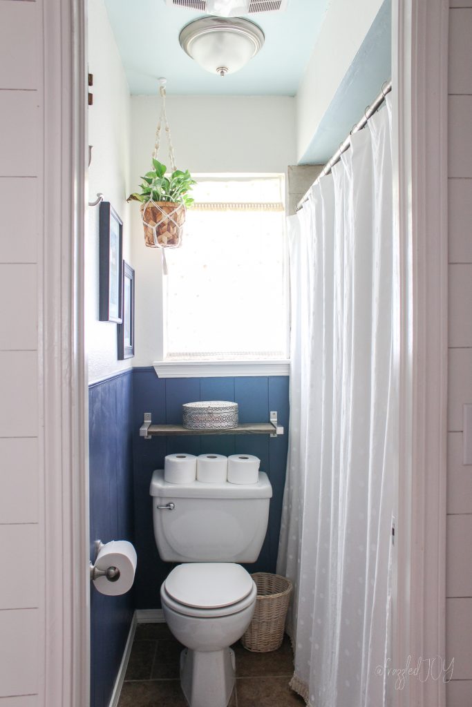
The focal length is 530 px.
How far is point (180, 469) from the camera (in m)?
2.320
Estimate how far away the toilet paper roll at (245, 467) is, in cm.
233.0
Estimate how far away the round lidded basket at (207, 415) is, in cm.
236.3
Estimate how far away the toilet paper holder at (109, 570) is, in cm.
111.9
